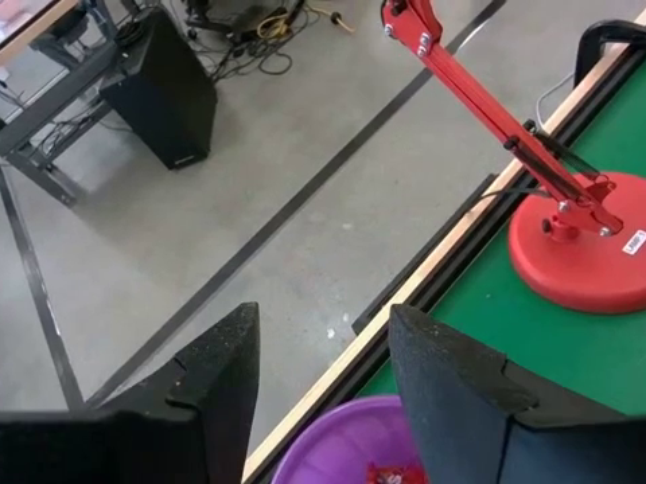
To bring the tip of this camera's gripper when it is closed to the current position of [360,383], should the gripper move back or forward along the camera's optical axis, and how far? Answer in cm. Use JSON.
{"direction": "forward", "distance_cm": 33.0}

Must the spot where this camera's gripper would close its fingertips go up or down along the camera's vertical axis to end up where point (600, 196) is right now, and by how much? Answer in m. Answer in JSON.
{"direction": "up", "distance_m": 0.057}

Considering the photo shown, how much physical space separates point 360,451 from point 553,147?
0.291 metres

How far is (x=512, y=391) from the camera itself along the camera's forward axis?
0.066 meters

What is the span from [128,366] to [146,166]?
1.280 meters

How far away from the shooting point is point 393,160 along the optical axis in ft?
5.780

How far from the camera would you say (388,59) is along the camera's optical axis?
2.167 metres

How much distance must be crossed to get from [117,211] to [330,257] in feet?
4.626

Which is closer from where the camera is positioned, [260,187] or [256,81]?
[260,187]

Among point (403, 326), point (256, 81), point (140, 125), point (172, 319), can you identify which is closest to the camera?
point (403, 326)

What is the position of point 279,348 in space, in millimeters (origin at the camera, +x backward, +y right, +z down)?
(-1466, -151, 362)

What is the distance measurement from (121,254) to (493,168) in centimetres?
172.3

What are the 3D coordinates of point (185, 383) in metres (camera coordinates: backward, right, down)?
(-0.063, -0.021, 0.021)

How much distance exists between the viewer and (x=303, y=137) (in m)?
2.086

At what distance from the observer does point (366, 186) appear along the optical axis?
1740 millimetres

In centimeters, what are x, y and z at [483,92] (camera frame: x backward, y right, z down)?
(-38.2, 13.5, -12.7)

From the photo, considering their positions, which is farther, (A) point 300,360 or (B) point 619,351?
(A) point 300,360

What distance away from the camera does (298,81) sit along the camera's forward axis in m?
2.379

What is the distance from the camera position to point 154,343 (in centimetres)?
169.8

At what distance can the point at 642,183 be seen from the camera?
430 millimetres

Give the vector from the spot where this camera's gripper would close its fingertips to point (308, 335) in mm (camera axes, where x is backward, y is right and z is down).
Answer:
(-1341, -51, 291)

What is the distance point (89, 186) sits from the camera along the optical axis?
2624 millimetres

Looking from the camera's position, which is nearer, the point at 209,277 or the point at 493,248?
the point at 493,248

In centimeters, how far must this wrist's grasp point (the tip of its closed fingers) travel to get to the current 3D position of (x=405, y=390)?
2.5

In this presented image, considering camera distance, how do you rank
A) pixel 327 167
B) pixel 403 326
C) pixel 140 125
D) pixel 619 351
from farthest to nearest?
pixel 140 125
pixel 327 167
pixel 619 351
pixel 403 326

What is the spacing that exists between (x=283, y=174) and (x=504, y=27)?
1145 mm

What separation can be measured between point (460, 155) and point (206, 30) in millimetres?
2391
